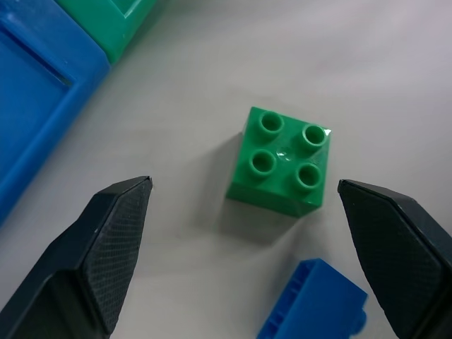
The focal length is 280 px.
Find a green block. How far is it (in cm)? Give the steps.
Location: (282, 159)
Edges: (270, 210), (296, 118)
Size in the image = sqrt((296 - 270)^2 + (210 - 118)^2) = 96 px
Physical size: about 3.8 cm
Distance from the camera = focal length * physical size / size in the image = 280 * 3.8 / 96 = 11.1 cm
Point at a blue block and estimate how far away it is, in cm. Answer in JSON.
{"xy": [311, 306], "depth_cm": 9.1}
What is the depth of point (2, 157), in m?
0.081
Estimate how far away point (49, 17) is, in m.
0.088
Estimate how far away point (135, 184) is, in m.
0.085
